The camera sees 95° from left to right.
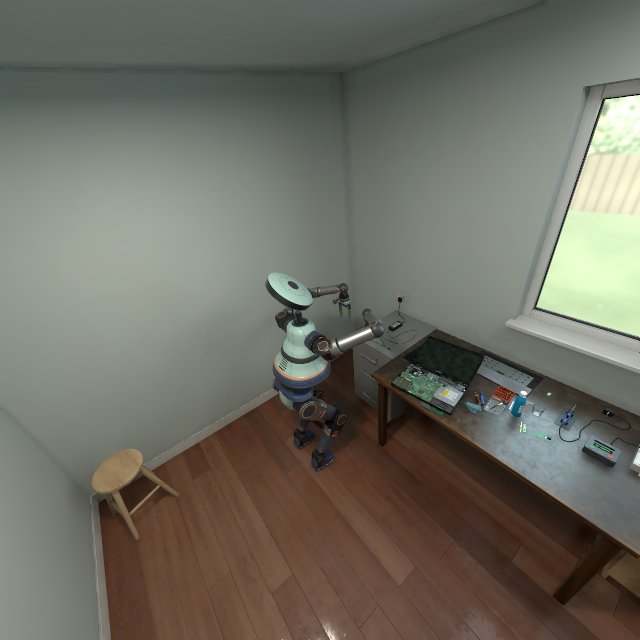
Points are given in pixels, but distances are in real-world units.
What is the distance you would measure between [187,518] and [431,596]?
1.574m

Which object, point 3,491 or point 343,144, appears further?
point 343,144

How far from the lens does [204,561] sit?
1.777 meters

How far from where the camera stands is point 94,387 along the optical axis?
6.117 ft

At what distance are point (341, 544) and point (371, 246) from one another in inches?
86.82

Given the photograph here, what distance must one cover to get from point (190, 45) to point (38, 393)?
198.6 cm

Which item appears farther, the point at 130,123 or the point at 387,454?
the point at 387,454

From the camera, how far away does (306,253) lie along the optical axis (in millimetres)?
2504

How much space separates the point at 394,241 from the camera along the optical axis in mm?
2354

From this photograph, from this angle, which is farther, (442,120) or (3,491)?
(442,120)

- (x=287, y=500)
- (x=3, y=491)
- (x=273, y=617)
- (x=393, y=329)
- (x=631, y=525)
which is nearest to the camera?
(x=631, y=525)

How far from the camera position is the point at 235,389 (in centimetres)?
256.9

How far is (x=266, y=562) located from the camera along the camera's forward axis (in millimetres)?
1741

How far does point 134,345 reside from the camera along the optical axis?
192.0cm

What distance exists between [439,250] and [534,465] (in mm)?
1382

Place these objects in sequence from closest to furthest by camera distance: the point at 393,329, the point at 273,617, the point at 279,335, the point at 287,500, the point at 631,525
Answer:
the point at 631,525 < the point at 273,617 < the point at 287,500 < the point at 393,329 < the point at 279,335

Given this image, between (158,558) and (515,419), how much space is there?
89.67 inches

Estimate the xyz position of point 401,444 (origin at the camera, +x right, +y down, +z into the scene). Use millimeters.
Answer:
(645, 986, 2299)

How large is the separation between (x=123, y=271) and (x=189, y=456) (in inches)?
62.02

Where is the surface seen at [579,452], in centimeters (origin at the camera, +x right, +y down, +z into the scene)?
(121.0, 61.8, 135.4)

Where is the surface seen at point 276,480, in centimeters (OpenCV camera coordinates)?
(-32.3, 119.3, 215.8)

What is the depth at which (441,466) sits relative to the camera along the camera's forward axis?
2119 mm

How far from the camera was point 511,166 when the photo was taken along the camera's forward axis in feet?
5.044
